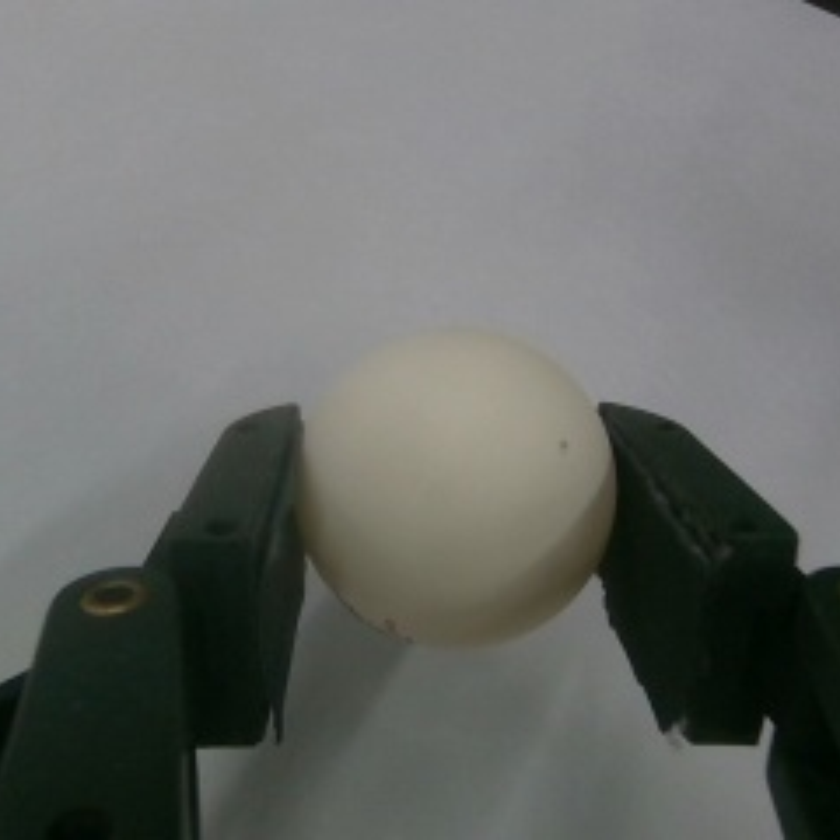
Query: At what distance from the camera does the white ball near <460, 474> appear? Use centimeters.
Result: 7.1
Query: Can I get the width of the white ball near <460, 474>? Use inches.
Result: 1.3
